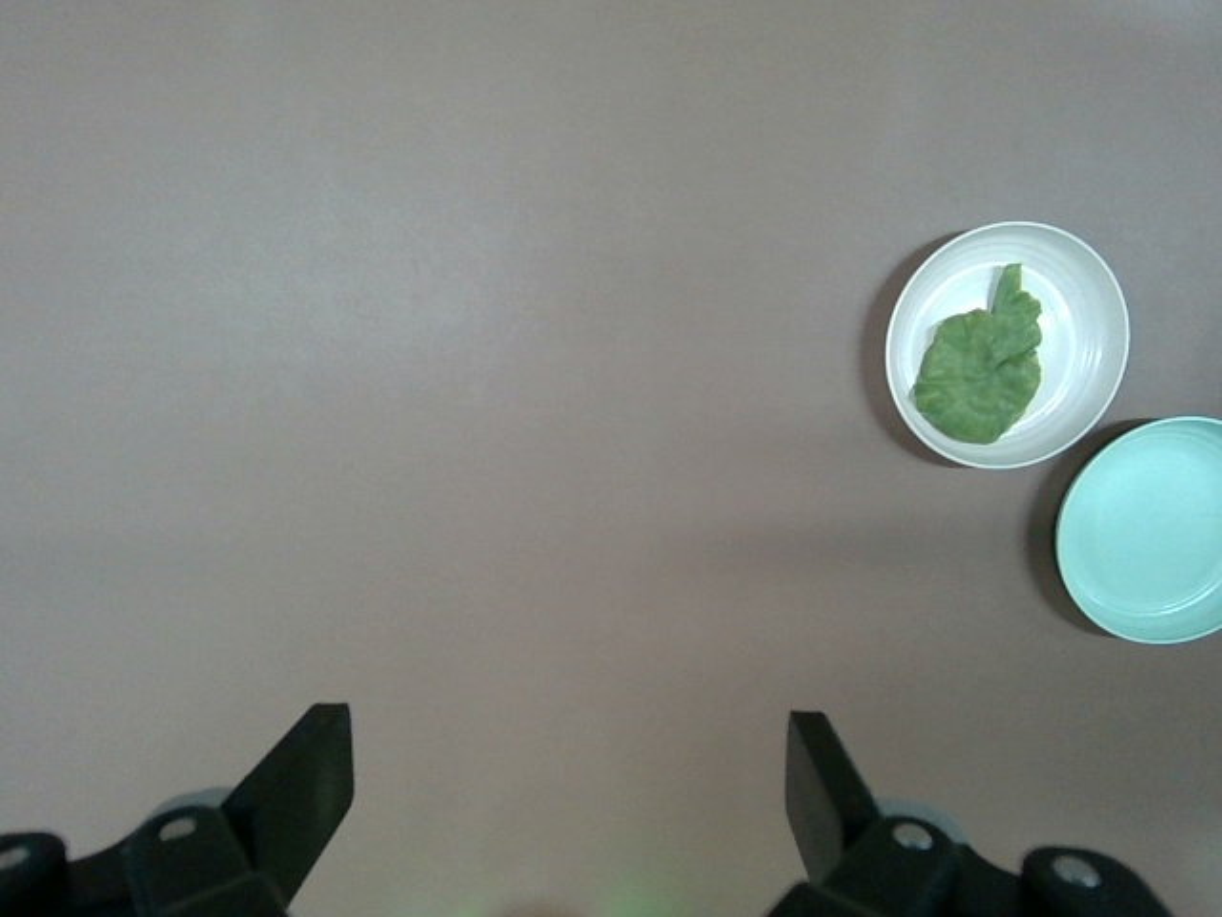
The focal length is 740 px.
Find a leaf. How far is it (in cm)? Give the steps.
Pixel: (978, 381)
Edges: (927, 417), (1035, 323)
Span in the image = √((1035 − 927)² + (417 − 323)²) = 143 px
Physical span ≈ 11.2 cm
Distance = focal length × physical span / span in the image = 740 × 11.2 / 143 = 58.0 cm
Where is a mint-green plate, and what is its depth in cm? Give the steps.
Pixel: (1138, 524)
Edges: (1138, 428), (1138, 640)
Span in the image = 640 − 428 = 212 px
Physical span ≈ 18.6 cm
Distance = focal length × physical span / span in the image = 740 × 18.6 / 212 = 64.9 cm
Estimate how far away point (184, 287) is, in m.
0.605
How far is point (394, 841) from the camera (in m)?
0.690
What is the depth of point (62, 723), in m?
0.668
